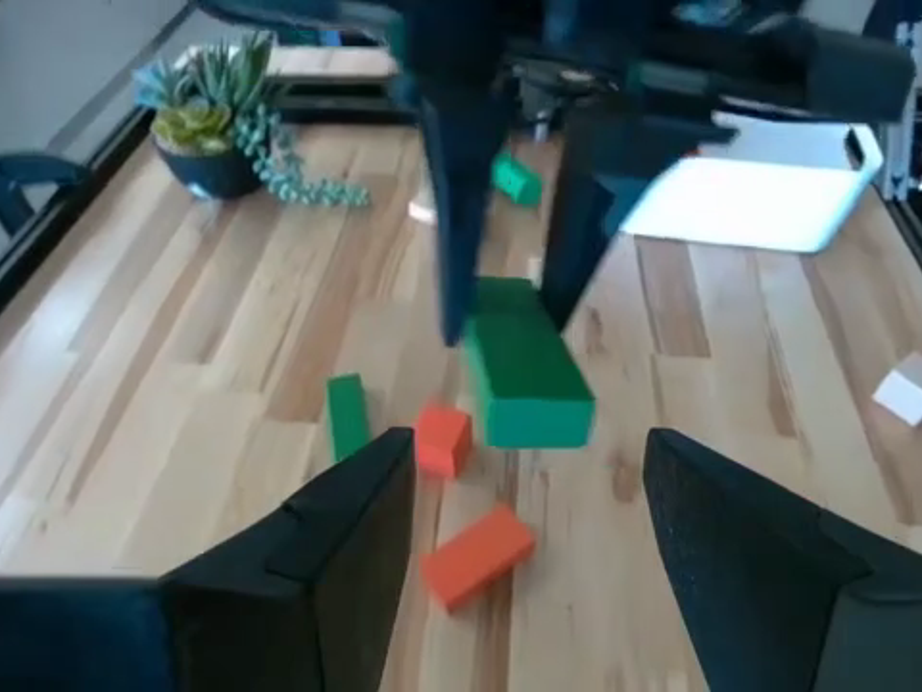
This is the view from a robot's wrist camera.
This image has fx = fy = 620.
Operator: Seen in this image, does the red block at (483, 554) lie left or right of the gripper?
Robot: Left.
Operator: From the camera's point of view, does the red block at (483, 554) need to move closer or farther to get to the green bar block at (529, 385)?
Robot: Closer.
Operator: On the screen, which way vertically is the green bar block at (529, 385) from the red block at (483, 554)? Up or down?
Robot: Up.
